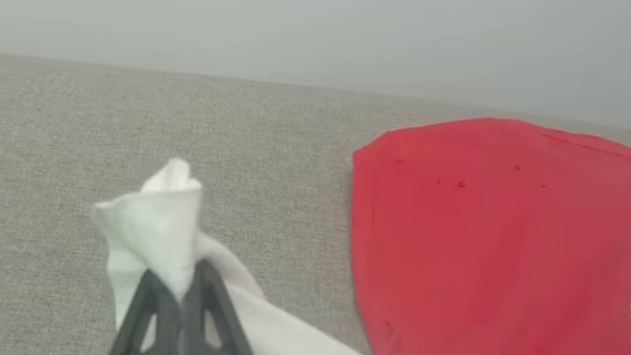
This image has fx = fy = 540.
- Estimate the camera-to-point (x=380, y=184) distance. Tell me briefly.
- Somewhere near 0.309 metres.
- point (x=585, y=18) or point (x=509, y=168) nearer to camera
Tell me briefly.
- That's point (x=509, y=168).
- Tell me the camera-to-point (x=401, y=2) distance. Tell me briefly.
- About 0.597 metres from the camera.
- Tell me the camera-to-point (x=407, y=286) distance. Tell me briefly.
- About 0.254 metres from the camera.
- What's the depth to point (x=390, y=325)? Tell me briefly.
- It's 0.232 metres away.
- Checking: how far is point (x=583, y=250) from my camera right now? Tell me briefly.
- About 0.289 metres.
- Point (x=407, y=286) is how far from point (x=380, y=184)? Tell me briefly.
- Somewhere around 0.072 metres.
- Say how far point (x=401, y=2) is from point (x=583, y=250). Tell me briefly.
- Roughly 0.377 metres.
